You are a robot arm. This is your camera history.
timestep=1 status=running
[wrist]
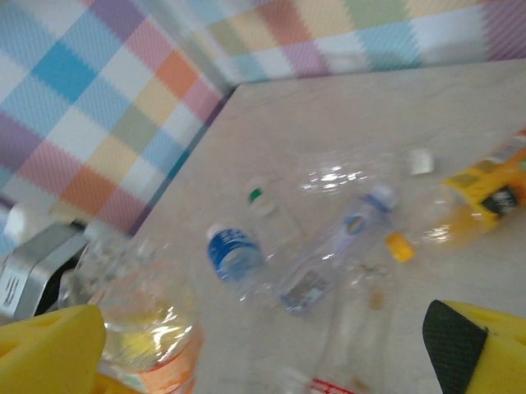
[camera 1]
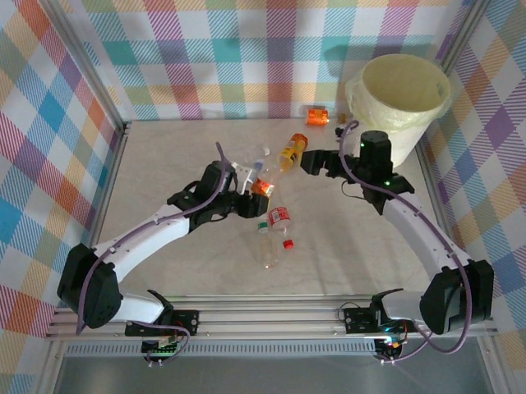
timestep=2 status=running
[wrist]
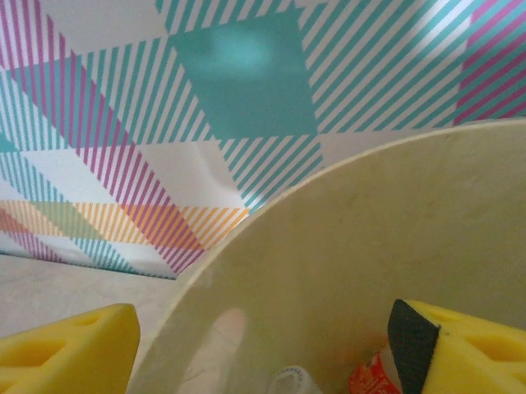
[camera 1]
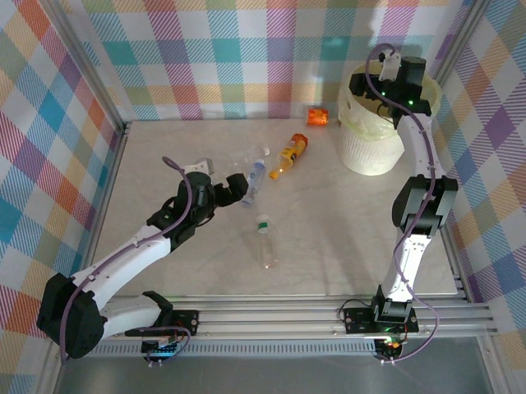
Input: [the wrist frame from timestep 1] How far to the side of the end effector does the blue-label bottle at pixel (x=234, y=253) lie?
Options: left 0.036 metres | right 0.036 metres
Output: left 0.036 metres
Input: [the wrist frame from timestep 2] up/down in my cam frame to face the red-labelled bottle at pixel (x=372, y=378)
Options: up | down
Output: down
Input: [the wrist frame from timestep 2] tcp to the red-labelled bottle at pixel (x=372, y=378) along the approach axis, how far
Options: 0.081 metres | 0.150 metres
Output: 0.081 metres
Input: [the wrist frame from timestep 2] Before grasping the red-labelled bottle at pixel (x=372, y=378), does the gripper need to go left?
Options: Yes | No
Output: No
